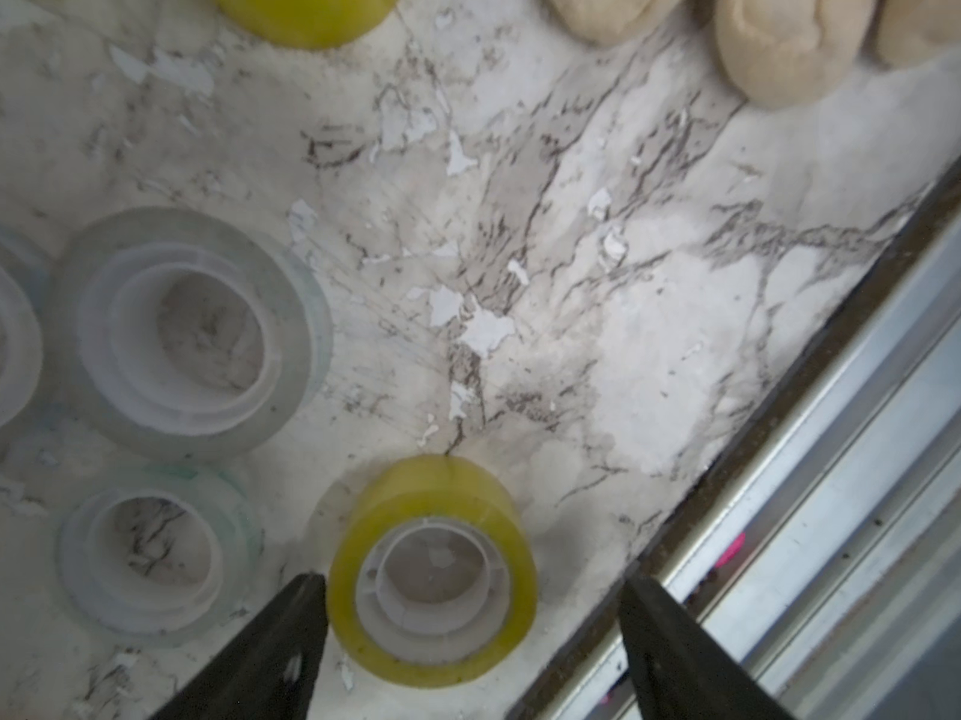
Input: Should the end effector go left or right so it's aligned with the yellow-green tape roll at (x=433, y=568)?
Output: Left.
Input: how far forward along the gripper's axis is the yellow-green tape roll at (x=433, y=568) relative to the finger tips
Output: ~0.4 in.
